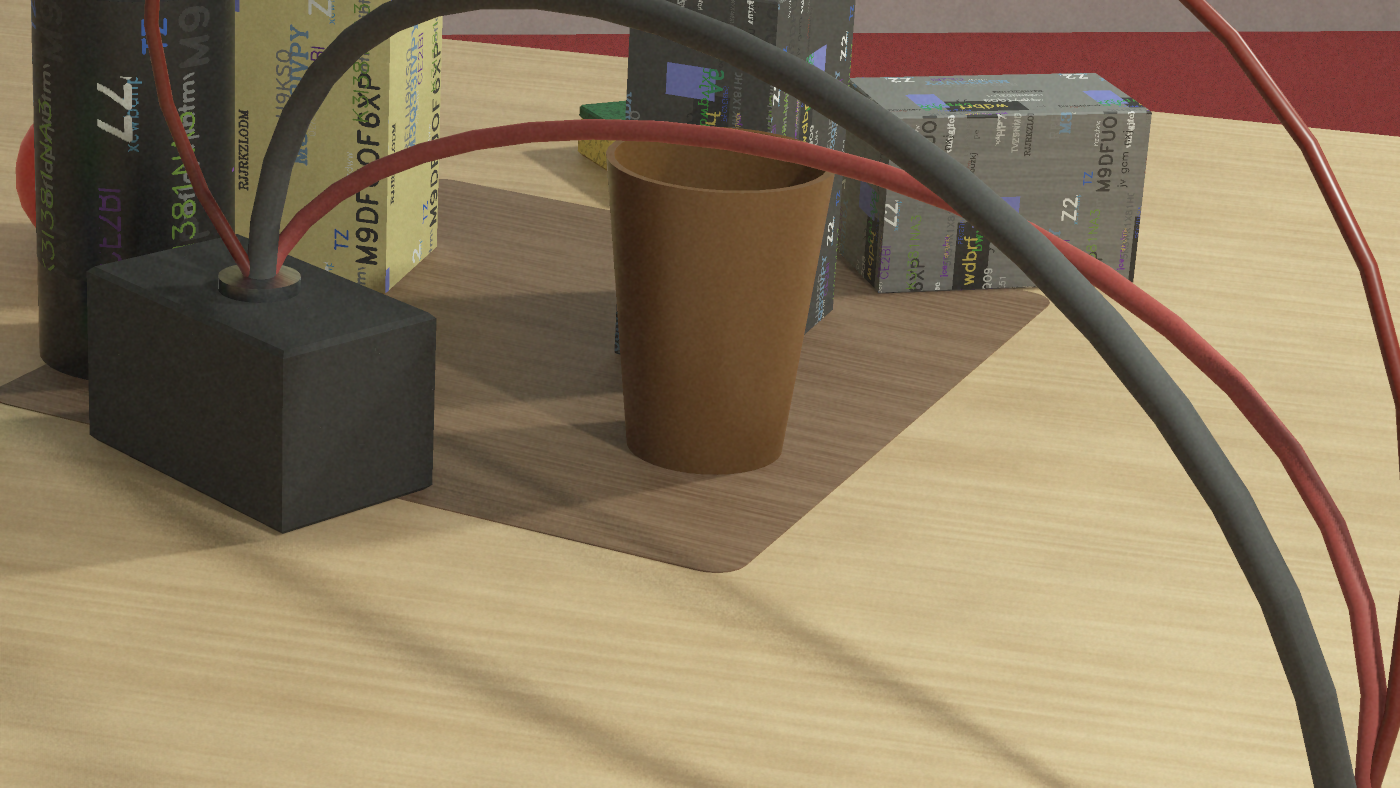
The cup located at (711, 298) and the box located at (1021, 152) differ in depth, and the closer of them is the cup.
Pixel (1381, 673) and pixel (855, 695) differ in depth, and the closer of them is pixel (1381, 673).
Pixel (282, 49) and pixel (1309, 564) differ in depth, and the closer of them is pixel (1309, 564).
